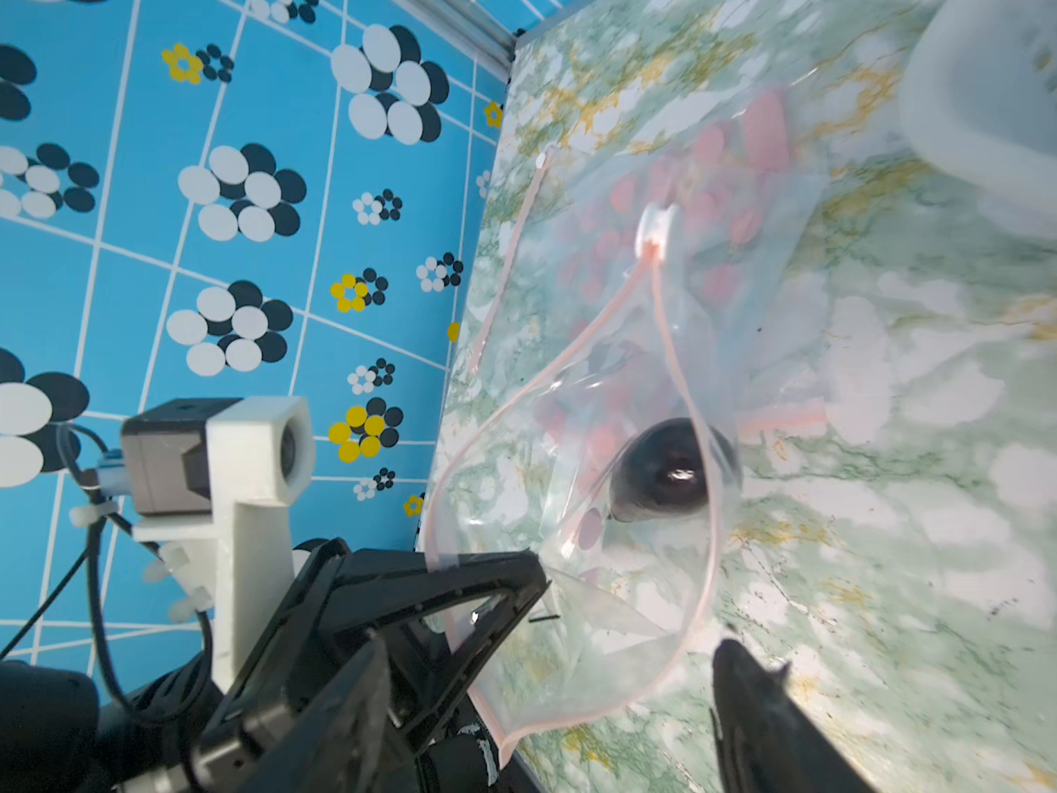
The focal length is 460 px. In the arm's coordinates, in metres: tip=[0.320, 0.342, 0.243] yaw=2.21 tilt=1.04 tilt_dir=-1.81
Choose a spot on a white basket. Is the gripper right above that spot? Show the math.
White basket: at (1039, 81)
Going straight down, the gripper lands at: (864, 591)
Gap right in the image ≈ 0.103 m
Gap up in the image ≈ 0.182 m
Image right, in the arm's axes = (cos(yaw), sin(yaw)) = (cos(2.21), sin(2.21)) = (-0.597, 0.803)
Image up, in the arm's axes = (-sin(yaw), cos(yaw)) = (-0.803, -0.597)
Move = gap right * image right + gap up * image up = 0.103 * (-0.597, 0.803) + 0.182 * (-0.803, -0.597) = (-0.208, -0.026) m
Goal = tip + move = (0.320, 0.342) + (-0.208, -0.026) = (0.112, 0.316) m
Length of the move = sqrt((-0.208)^2 + (-0.026)^2) = 0.210 m
Lined up (within 0.02 m)? 0.210 >= 0.02, so no
